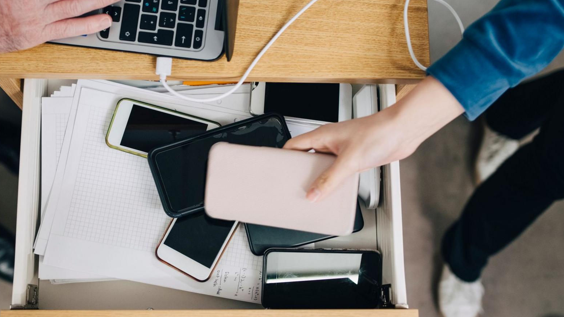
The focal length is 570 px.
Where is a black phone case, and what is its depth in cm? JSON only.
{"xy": [203, 136], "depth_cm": 65.3}
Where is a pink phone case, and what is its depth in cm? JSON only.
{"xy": [275, 188], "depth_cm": 58.0}
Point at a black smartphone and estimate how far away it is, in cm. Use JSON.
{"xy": [194, 160], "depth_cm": 65.0}
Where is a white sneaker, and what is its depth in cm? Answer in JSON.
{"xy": [459, 302], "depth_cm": 99.6}
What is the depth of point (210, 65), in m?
0.582
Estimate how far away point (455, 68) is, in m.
0.517
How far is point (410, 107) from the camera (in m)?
0.535
